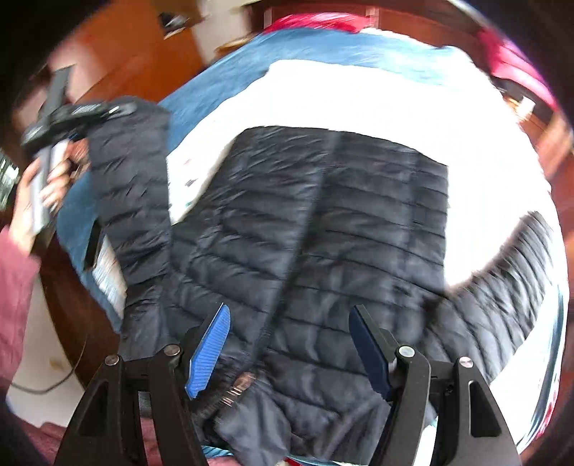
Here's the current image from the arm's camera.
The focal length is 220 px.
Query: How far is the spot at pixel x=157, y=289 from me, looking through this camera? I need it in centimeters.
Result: About 28.2 centimeters
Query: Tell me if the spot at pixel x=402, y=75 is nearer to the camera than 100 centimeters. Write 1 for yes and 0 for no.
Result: 1
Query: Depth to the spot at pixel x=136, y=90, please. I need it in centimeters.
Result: About 138.3 centimeters
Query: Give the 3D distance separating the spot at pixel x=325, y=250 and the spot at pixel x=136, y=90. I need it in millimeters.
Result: About 2472 millimeters
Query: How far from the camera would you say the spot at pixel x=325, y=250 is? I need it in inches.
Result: About 11.0 inches
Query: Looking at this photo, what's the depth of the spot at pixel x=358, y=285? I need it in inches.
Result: About 10.0 inches
